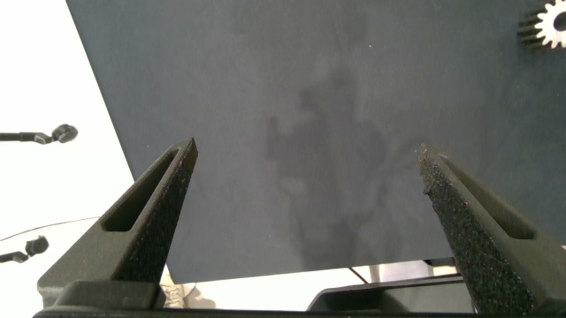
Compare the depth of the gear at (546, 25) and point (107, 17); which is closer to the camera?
the gear at (546, 25)
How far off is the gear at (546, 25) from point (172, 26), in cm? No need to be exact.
roughly 36 cm
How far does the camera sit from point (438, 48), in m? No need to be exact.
roughly 0.28 m
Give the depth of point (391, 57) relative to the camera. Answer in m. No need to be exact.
roughly 0.29 m
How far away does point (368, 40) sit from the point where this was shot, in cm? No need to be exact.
roughly 29 cm
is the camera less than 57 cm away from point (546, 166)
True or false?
true
